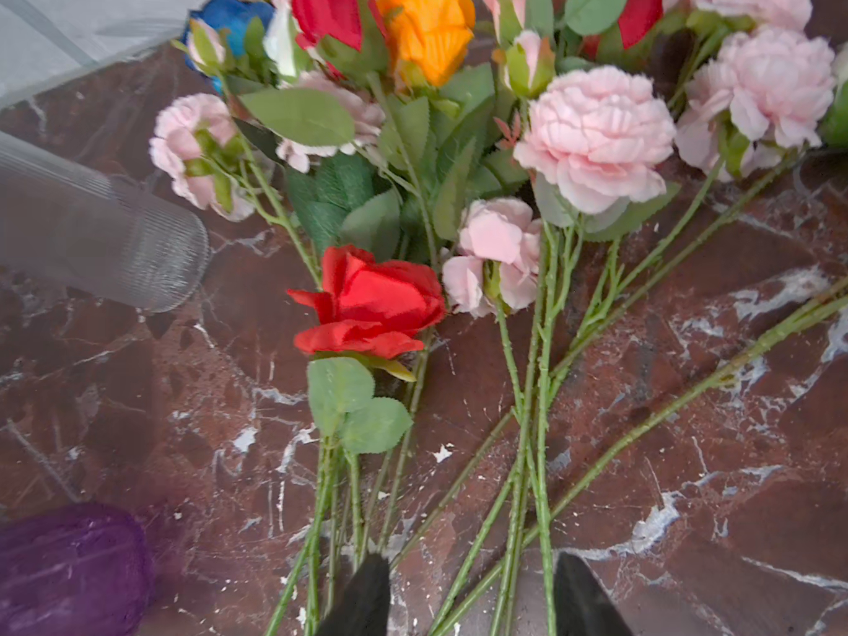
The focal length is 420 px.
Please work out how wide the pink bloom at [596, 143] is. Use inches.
2.6 inches
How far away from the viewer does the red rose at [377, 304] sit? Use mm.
225 millimeters
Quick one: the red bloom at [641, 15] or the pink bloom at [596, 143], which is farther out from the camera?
the red bloom
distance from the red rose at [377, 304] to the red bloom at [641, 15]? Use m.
0.221 meters
